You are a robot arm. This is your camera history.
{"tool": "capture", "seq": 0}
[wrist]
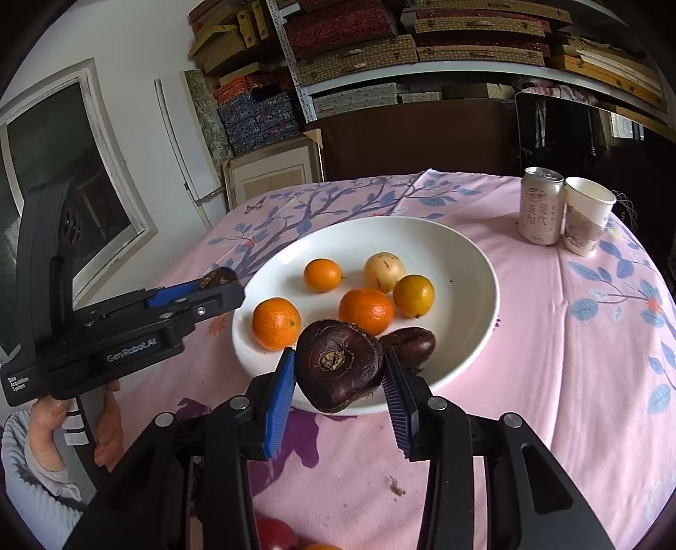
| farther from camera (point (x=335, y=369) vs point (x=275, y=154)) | point (x=275, y=154) |
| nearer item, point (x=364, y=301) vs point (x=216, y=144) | point (x=364, y=301) |
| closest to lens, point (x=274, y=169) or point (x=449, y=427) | point (x=449, y=427) |
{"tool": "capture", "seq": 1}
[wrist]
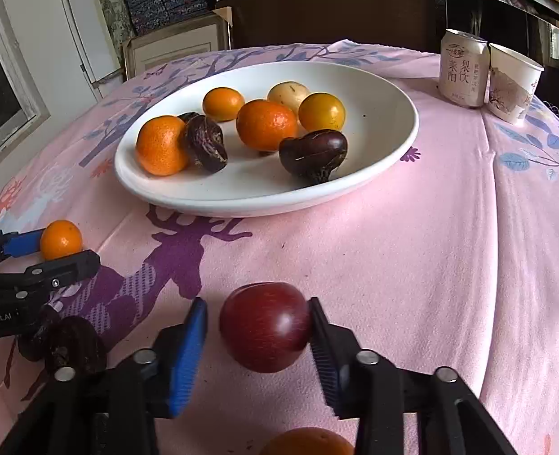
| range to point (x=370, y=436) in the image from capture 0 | 6.4 inches |
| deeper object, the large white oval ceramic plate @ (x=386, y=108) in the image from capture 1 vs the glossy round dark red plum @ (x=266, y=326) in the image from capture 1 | the large white oval ceramic plate |
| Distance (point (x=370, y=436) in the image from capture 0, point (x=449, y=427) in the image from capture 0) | 4.7 inches |
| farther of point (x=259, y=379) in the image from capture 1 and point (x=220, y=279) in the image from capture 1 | point (x=220, y=279) in the image from capture 1 |
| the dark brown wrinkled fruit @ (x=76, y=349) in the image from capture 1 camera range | 4.1 inches |
